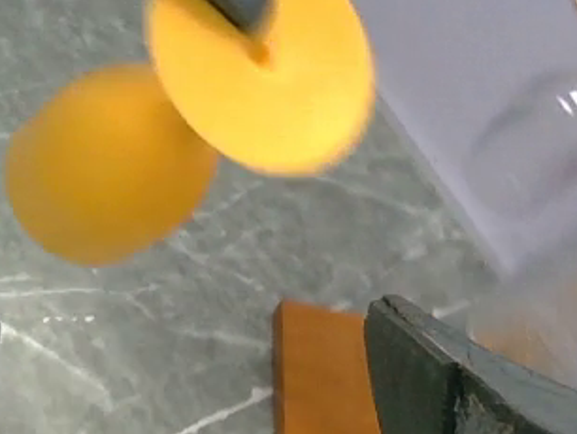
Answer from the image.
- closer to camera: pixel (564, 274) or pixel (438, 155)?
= pixel (564, 274)
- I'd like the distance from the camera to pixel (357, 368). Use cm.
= 56.8
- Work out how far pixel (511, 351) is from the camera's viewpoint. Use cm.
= 32.3
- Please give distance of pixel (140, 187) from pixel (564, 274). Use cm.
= 17.0
